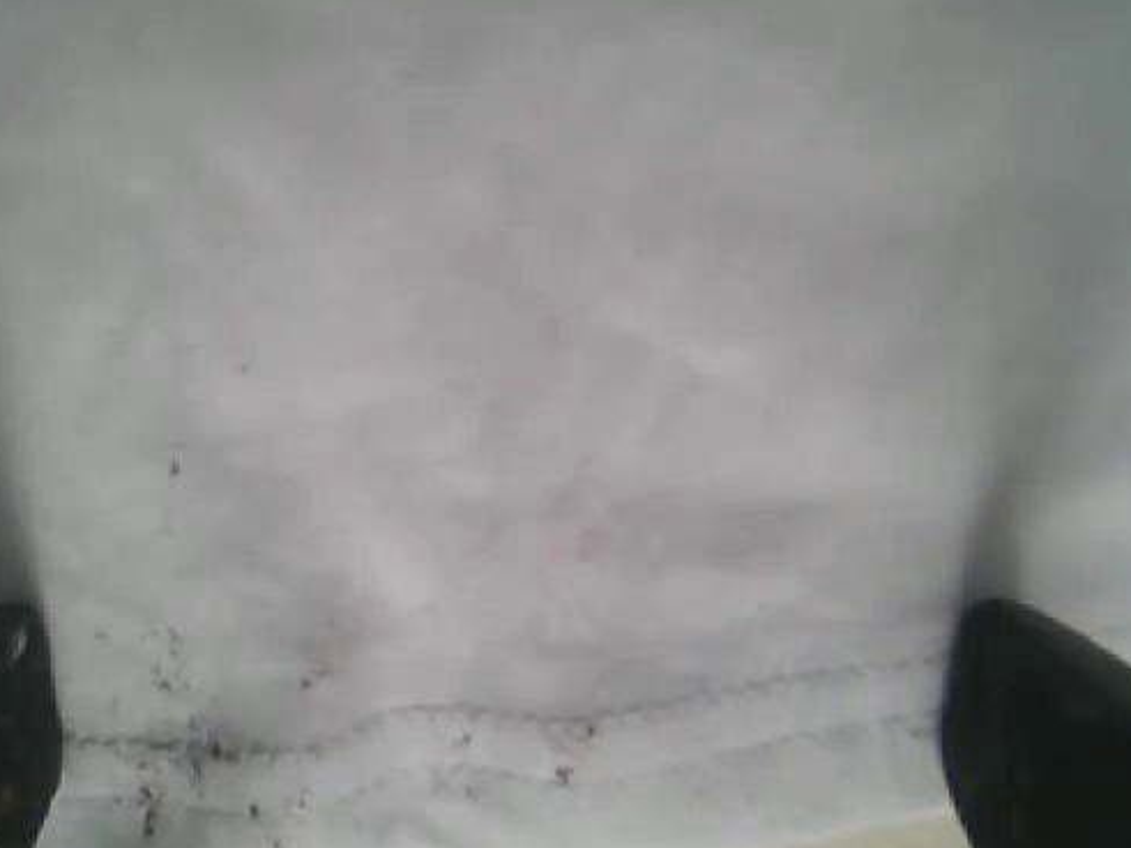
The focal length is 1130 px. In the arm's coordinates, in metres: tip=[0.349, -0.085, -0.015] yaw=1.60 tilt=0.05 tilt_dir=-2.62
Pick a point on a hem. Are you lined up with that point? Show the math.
Hem: pixel (501, 773)
Going straight down, the gripper lands at: (509, 666)
Offset right in the picture ≈ 0.000 m
Offset up in the picture ≈ -0.013 m
Picture right, in the arm's axes = (cos(yaw), sin(yaw)) = (cos(1.60), sin(1.60)) = (-0.029, 1.000)
Picture up, in the arm's axes = (-sin(yaw), cos(yaw)) = (-1.000, -0.029)
Move = offset right * picture right + offset up * picture up = 0.000 * (-0.029, 1.000) + (-0.013) * (-1.000, -0.029) = (0.013, 0.000) m
New position = tip + move = (0.349, -0.085) + (0.013, 0.000) = (0.362, -0.085) m
Length of the move = sqrt(0.013^2 + 0.000^2) = 0.013 m
Lined up (within 0.02 m)? 0.013 < 0.02, so yes
